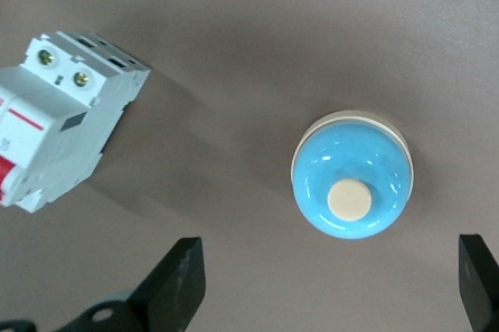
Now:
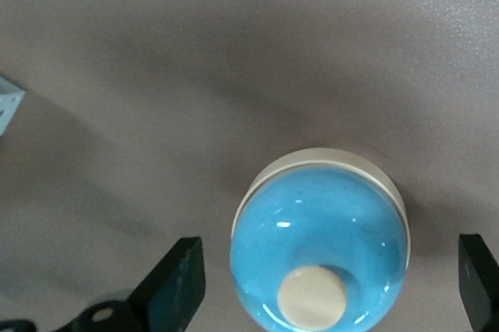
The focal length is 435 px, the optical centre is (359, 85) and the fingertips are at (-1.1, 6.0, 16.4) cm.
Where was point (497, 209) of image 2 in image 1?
[474, 154]
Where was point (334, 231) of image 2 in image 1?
[362, 161]
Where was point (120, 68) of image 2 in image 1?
[215, 54]
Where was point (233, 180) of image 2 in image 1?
[289, 133]
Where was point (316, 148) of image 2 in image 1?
[348, 110]
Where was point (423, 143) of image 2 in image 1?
[422, 107]
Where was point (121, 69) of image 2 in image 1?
[216, 55]
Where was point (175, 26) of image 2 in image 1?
[253, 25]
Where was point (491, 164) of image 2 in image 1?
[470, 122]
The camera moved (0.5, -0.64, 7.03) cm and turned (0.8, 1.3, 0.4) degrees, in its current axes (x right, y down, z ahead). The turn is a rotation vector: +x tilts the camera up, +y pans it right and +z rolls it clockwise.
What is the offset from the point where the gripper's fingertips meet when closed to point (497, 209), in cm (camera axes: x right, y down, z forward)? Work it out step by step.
In image 1: (474, 154)
Lens distortion: small
Without the rotation = (474, 154) rotated by (-0.8, -1.3, -0.4) degrees = (464, 159)
Shift in y = 159 - 209 = -50 px
Pixels from centre = 159 - 85 = 74 px
Depth = (focal length · move down - pixels from centre · move ahead) / shift = (435 · (-0.64) - 74 · 7.03) / (-50) = (-278.4 - 520.22) / (-50) = -798.62 / (-50) = 16.0 cm
Right of the camera = (x - centre x) · depth / focal length = (497 - 359) · 16.0 / 435 = 5.1 cm
Down from the camera = (y - centre y) · depth / focal length = (209 - 85) · 16.0 / 435 = 4.6 cm
Offset = (right, down, depth) - fingertips = (5.1, 4.6, 16.0) - (-1.1, 6.0, 16.4) = (6.2, -1.4, -0.4) cm
Would closing now pinch that exact spot? no
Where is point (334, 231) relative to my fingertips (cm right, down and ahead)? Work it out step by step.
In image 1: (362, 161)
Lens distortion: small
Without the rotation = (362, 161) rotated by (-0.8, -1.3, -0.4) degrees = (353, 167)
Shift in y = 167 - 231 = -64 px
Pixels from centre = 167 - 85 = 82 px
Depth = (focal length · move down - pixels from centre · move ahead) / shift = (435 · (-0.64) - 82 · 7.03) / (-64) = (-278.4 - 576.46) / (-64) = -854.86 / (-64) = 13.4 cm
Right of the camera = (x - centre x) · depth / focal length = (334 - 359) · 13.4 / 435 = -0.8 cm
Down from the camera = (y - centre y) · depth / focal length = (231 - 85) · 13.4 / 435 = 4.5 cm
Offset = (right, down, depth) - fingertips = (-0.8, 4.5, 13.4) - (-1.1, 6.0, 16.4) = (0.3, -1.5, -3.0) cm
Would closing now pinch that exact spot? no
